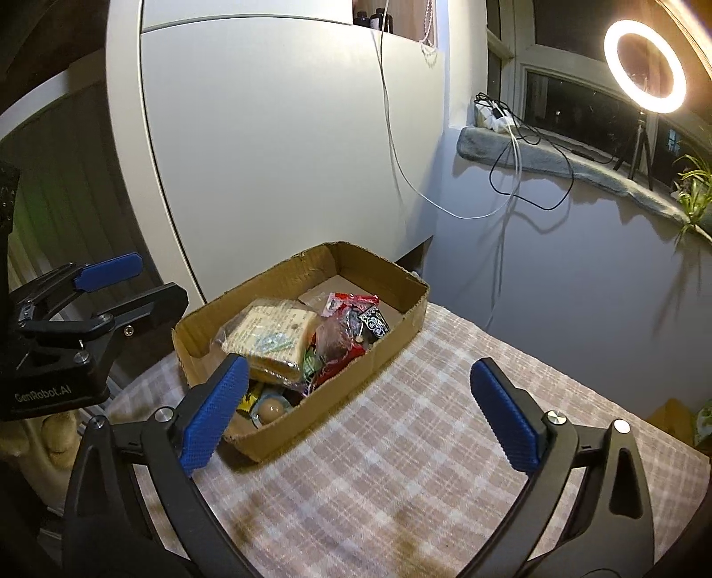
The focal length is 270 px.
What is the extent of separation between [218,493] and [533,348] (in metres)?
0.821

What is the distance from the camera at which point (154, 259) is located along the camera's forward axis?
0.250m

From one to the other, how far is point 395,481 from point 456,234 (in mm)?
660

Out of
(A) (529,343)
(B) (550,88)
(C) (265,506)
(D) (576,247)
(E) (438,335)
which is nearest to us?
(C) (265,506)

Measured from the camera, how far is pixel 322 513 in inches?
6.49

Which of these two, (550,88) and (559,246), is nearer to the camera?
(559,246)

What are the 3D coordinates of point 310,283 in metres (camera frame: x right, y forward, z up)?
(-0.066, 0.388, -0.003)

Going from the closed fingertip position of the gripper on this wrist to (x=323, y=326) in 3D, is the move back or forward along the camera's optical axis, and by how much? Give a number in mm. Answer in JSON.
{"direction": "forward", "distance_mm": 138}

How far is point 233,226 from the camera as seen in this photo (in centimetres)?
32.5

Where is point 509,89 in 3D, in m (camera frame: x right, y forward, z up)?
(0.702, 0.885, 0.886)

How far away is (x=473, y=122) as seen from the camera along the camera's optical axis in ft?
2.185

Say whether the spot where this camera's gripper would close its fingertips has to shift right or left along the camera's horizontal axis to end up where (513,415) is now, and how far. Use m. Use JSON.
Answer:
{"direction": "right", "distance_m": 0.048}

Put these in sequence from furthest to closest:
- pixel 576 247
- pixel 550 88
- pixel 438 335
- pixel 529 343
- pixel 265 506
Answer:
pixel 550 88
pixel 529 343
pixel 576 247
pixel 438 335
pixel 265 506

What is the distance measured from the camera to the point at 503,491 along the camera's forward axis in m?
0.166

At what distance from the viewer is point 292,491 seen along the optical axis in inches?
7.11

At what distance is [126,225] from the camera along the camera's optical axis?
298 millimetres

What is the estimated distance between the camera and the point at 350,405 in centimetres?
25.5

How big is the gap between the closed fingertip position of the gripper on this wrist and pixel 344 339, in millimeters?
115

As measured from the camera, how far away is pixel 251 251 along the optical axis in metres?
0.363

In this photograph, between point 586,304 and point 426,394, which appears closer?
point 426,394

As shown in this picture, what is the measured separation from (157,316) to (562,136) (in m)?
1.473

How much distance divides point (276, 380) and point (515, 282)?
0.651m

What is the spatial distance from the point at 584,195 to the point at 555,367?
0.502 metres

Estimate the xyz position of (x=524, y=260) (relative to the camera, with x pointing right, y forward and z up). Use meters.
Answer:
(0.421, 0.600, 0.054)

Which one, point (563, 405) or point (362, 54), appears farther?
point (362, 54)

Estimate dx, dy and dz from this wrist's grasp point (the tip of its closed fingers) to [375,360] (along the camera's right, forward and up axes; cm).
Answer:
(1.7, 13.3, -4.1)

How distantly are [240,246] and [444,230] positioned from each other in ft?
1.895
